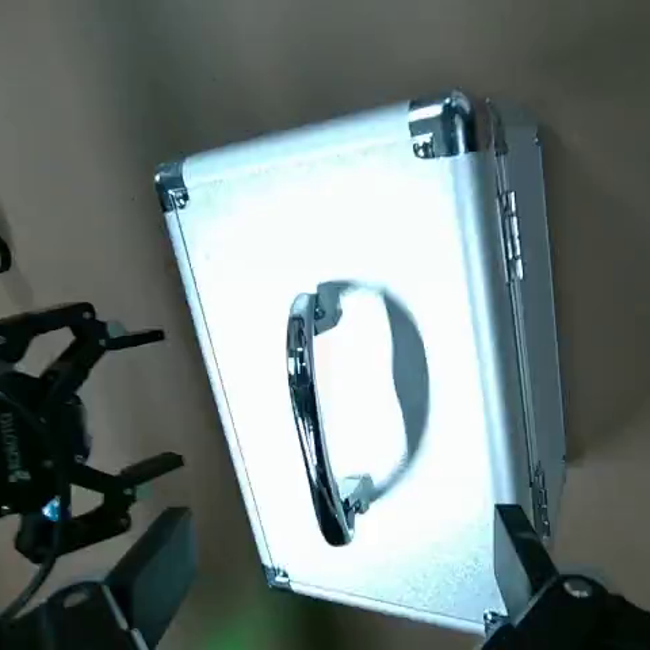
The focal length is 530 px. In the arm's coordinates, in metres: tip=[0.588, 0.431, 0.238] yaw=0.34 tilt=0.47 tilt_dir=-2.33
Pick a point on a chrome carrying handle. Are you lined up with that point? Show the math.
Chrome carrying handle: pixel (316, 314)
Where the gripper would land: (436, 398)
Error right in the image ≈ -0.053 m
Error up in the image ≈ 0.034 m
Image right, in the arm's axes = (cos(yaw), sin(yaw)) = (cos(0.34), sin(0.34)) = (0.943, 0.333)
Image up, in the arm's axes = (-sin(yaw), cos(yaw)) = (-0.333, 0.943)
Move = error right × image right + error up × image up = -0.053 × (0.943, 0.333) + 0.034 × (-0.333, 0.943) = (-0.061, 0.014) m
New position = tip + move = (0.588, 0.431) + (-0.061, 0.014) = (0.527, 0.445) m
Length of the move = √((-0.061)² + 0.014²) = 0.063 m
Lined up (within 0.02 m)? 0.063 ≥ 0.02, so no
